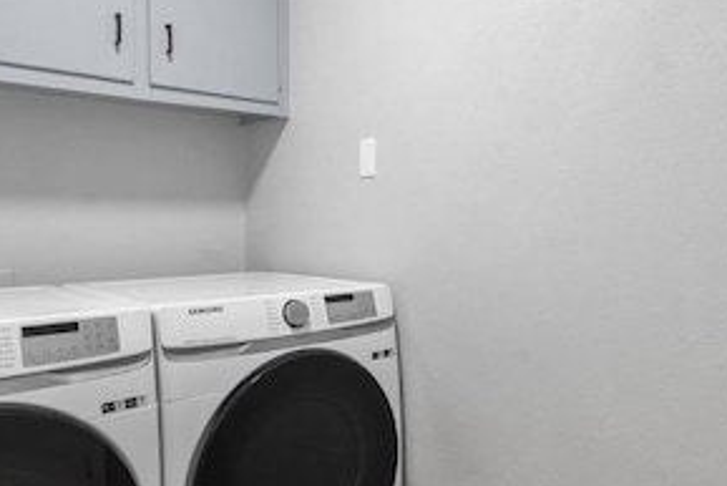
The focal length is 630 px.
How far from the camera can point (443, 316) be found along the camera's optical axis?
5.35 ft

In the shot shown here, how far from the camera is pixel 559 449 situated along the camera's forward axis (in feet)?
4.53

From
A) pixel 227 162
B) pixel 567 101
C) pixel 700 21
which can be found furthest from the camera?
pixel 227 162

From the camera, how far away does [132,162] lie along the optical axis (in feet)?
6.89

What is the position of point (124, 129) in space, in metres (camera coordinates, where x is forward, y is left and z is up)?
(2.08, 0.75, 0.37)

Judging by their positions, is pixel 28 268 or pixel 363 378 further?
pixel 28 268

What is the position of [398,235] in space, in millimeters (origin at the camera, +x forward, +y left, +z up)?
(1744, -107, 24)

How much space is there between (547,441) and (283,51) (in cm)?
143

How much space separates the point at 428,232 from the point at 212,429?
0.70 metres

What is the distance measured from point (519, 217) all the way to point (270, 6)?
44.5 inches

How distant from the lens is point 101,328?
124 cm

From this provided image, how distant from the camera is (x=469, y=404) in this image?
62.2 inches

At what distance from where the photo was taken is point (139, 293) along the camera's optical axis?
62.9 inches

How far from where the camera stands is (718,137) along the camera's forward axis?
3.56ft

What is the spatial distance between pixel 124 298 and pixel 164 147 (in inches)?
32.5

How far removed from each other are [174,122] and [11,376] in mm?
1230

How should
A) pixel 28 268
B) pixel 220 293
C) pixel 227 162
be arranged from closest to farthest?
pixel 220 293 → pixel 28 268 → pixel 227 162

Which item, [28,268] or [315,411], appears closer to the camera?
[315,411]

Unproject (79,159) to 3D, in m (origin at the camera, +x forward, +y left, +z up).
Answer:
(2.00, 0.85, 0.26)

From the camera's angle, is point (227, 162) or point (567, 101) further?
point (227, 162)

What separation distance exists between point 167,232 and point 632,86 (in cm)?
156

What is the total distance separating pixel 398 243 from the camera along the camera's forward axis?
1.75 meters

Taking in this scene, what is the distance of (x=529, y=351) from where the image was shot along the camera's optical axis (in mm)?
1434
